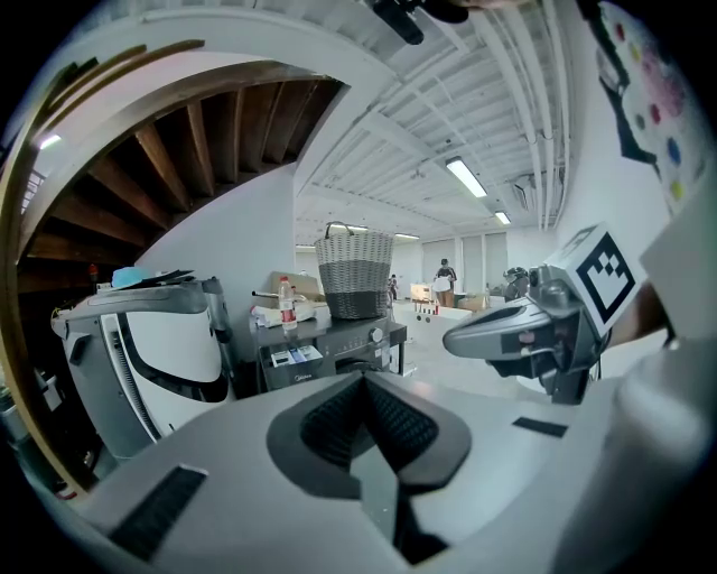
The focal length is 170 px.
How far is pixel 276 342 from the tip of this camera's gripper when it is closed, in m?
0.553

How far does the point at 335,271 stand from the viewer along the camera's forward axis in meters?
0.801

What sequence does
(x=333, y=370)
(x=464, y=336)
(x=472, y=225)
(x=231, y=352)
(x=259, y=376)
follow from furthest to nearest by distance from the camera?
(x=472, y=225) > (x=231, y=352) > (x=259, y=376) > (x=333, y=370) > (x=464, y=336)

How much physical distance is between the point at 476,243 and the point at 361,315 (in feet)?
18.353

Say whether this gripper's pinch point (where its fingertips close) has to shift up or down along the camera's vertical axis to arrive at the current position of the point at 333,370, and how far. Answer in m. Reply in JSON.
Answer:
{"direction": "down", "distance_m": 0.199}

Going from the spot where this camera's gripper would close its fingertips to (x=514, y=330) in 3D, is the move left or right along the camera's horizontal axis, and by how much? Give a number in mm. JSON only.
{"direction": "right", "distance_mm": 120}

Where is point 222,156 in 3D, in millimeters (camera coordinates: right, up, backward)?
(-1146, 1095, -962)

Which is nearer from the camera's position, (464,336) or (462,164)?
(464,336)

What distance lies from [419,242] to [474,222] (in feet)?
5.876

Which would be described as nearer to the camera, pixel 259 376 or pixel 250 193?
pixel 259 376

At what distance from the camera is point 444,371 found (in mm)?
2023

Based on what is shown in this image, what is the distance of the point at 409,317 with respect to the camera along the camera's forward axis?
3.180 m

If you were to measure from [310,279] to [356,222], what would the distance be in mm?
2936

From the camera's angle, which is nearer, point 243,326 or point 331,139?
point 331,139

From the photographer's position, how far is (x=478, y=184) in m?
1.771

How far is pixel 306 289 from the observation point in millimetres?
2002

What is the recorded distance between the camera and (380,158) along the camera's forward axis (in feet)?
6.549

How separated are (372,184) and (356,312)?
275.4cm

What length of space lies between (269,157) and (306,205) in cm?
191.4

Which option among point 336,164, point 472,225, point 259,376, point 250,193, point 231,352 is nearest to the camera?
point 259,376

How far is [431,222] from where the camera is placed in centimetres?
444.4

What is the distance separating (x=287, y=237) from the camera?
195.5 centimetres

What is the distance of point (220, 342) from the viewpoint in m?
1.052

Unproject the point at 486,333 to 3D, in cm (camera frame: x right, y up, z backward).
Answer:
(11.1, -4.1, -12.3)

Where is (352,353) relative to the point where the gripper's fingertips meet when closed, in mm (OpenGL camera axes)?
(-37, -228, -571)

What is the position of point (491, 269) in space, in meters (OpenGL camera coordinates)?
(4.077, 0.536, -4.423)

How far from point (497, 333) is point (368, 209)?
401.8 cm
